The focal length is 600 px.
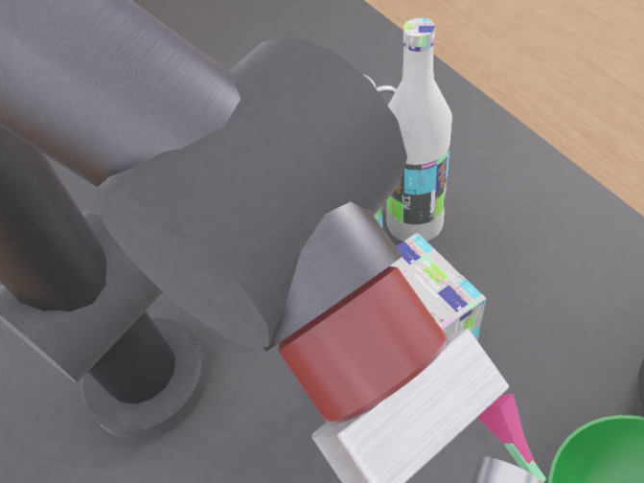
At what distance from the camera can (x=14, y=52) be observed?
24.4cm

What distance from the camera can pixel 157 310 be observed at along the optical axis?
783 millimetres

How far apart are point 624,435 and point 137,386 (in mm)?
498

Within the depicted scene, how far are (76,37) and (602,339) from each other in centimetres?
64.3

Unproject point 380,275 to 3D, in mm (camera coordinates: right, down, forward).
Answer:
(28, 16, 284)

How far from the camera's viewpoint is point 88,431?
2.277 ft

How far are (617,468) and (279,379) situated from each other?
365 mm

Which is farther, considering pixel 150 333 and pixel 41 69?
pixel 150 333

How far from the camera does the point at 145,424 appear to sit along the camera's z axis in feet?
2.149

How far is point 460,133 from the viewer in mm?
913

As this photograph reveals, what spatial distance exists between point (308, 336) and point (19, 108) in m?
0.159

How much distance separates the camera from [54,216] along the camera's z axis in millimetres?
444

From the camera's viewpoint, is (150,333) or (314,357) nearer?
(314,357)

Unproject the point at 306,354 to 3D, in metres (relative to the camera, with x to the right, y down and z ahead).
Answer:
(-0.007, 0.052, 0.277)

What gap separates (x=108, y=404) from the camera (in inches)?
26.50

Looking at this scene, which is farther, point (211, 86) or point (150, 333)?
point (150, 333)

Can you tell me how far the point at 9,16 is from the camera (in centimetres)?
24.1
